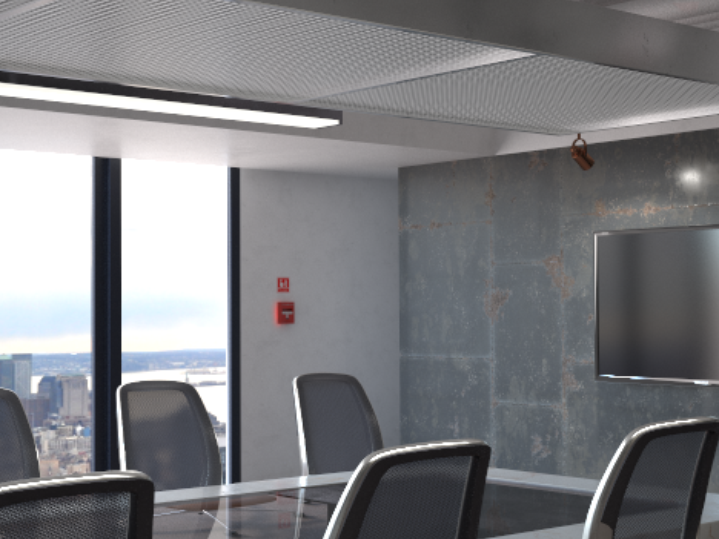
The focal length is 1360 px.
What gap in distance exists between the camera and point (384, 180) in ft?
37.3

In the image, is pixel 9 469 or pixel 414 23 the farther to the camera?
pixel 9 469

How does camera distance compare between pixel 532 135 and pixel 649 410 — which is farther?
pixel 532 135

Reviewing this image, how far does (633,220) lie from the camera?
864 centimetres

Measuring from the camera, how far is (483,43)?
14.0ft

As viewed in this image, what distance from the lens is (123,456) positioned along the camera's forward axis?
5598mm

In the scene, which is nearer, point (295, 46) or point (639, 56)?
point (295, 46)

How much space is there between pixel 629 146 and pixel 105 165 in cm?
368

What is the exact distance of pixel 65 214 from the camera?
9505 mm

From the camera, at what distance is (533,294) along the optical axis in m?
9.26

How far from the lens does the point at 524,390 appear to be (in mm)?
9310

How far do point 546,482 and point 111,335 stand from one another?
4.78m

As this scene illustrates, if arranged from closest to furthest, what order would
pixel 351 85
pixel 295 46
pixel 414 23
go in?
pixel 414 23
pixel 295 46
pixel 351 85

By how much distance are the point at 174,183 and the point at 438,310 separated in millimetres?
2161

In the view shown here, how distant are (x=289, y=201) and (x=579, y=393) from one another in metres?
2.98

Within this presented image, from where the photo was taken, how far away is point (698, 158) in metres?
8.28

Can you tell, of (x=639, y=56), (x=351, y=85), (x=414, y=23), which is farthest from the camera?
(x=351, y=85)

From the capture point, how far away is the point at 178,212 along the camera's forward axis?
10.1 metres

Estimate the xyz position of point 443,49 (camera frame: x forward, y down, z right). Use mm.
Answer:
(4465, -719, 274)

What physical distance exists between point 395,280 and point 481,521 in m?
6.85

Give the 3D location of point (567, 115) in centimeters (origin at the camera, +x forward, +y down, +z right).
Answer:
(602, -68, 92)

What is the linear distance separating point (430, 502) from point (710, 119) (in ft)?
18.1

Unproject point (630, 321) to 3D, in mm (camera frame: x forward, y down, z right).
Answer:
(8485, 324, 1680)
